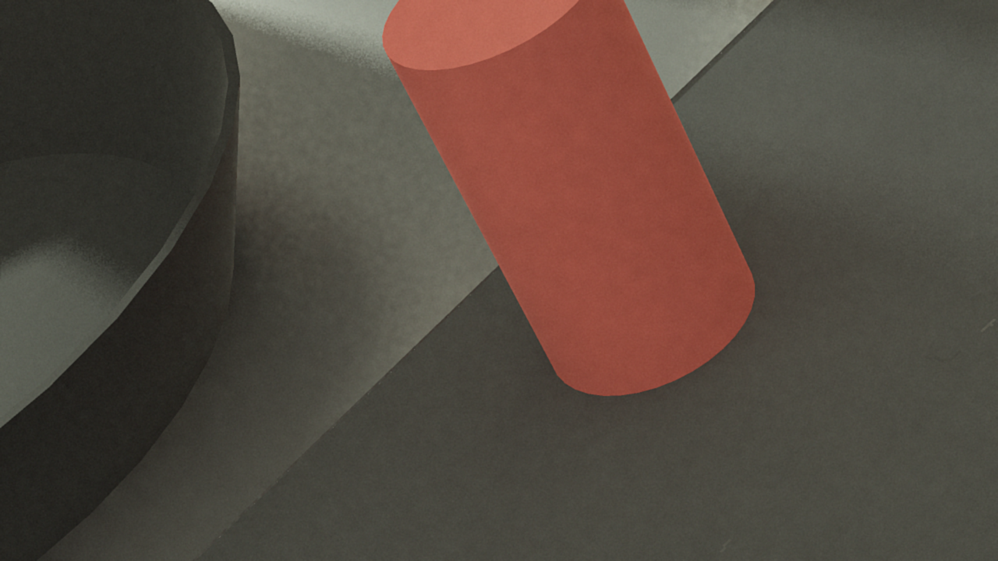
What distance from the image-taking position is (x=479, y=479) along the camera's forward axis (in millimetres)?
555

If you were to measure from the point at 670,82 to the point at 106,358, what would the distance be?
15.0 centimetres

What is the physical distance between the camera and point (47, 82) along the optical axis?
72.5 centimetres

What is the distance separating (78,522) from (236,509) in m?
0.041

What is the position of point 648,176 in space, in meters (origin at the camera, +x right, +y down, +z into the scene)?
(0.028, -0.020, 0.532)

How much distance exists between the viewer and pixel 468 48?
0.515 meters

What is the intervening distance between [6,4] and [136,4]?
49 millimetres

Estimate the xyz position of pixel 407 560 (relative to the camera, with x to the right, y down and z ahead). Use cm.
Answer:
(-1.8, 5.5, 54.4)

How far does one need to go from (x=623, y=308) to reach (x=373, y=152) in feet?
0.469

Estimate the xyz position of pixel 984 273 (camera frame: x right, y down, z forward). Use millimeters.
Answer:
(94, -1, 539)

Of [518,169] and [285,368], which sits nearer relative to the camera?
[518,169]

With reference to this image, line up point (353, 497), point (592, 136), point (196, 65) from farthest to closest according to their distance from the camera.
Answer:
point (196, 65), point (353, 497), point (592, 136)

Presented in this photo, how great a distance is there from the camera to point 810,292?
55.8cm

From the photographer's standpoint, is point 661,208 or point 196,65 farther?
point 196,65

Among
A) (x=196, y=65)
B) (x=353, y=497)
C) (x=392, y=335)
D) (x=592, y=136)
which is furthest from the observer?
(x=196, y=65)

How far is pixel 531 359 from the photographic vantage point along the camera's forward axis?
579 millimetres

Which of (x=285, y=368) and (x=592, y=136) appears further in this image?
(x=285, y=368)

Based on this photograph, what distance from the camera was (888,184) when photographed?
0.575 meters

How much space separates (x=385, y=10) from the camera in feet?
2.373

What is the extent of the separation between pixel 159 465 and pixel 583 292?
11.6 centimetres

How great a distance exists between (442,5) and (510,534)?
10.3 cm

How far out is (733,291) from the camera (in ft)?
1.822

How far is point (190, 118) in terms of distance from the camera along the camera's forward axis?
0.678 m
